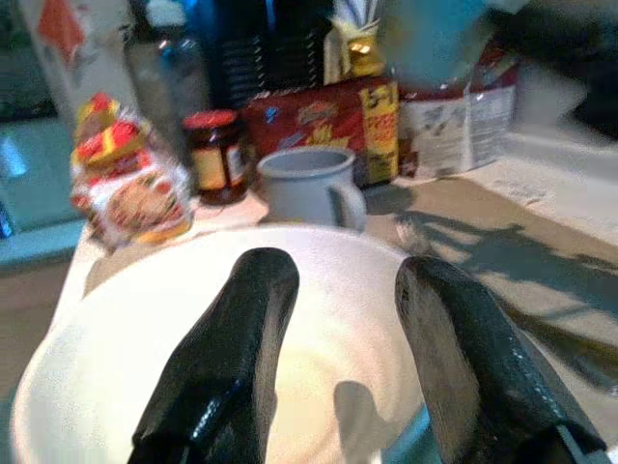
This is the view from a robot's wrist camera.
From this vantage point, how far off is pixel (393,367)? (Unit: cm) I'd say 17.0 centimeters.
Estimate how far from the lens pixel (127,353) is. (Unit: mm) Maybe 179 millimeters.
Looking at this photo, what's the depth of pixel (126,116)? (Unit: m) Approximately 0.368 meters.
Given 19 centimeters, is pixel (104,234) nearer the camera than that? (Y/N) N
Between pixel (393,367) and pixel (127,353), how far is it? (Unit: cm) ~12.0 centimeters
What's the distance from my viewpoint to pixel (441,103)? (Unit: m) Maybe 0.460 meters.
